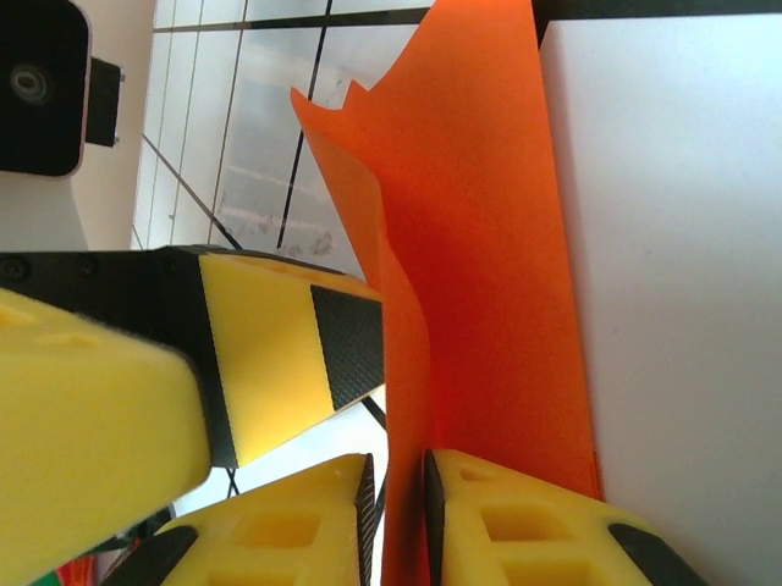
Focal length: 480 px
side shift to align with the orange paper at x=435, y=159 (inches; positive means right)	+0.3
axial distance tip to the orange paper at x=435, y=159 (inches)	1.8
the orange paper at x=435, y=159 vertical displacement from end effector boresight, wrist camera (inches; positive means up)	+2.0
